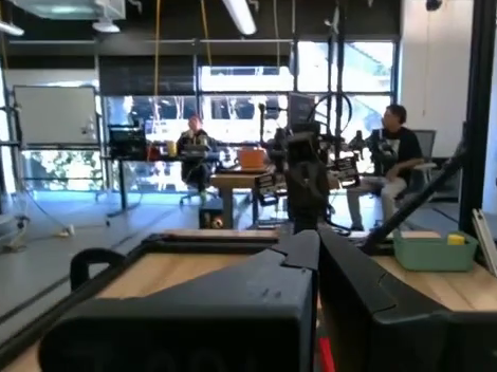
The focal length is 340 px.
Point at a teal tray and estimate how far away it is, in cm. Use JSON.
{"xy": [424, 255], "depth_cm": 67.4}
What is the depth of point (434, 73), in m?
4.378
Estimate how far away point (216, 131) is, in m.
4.678
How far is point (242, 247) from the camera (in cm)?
77.8
